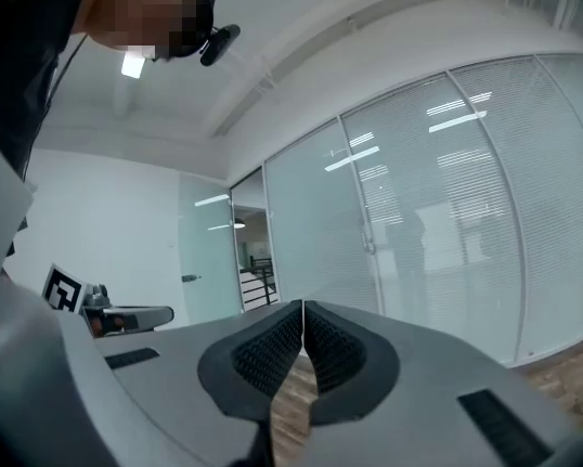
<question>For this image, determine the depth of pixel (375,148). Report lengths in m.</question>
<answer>Somewhere near 1.126 metres.</answer>
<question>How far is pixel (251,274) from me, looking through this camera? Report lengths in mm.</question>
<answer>Somewhere near 2996 millimetres.</answer>
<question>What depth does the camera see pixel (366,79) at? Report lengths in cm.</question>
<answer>Looks like 108.4 centimetres.</answer>
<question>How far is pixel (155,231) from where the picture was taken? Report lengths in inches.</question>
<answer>That's 64.1 inches.</answer>
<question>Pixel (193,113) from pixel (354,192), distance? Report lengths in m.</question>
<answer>Around 2.733 metres.</answer>
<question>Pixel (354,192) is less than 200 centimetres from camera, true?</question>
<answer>yep</answer>
